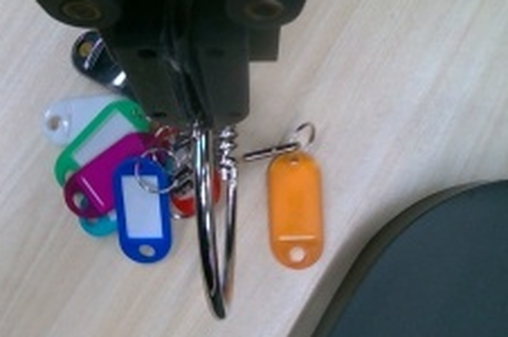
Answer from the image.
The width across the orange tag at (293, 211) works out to two centimetres.
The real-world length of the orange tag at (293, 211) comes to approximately five centimetres.
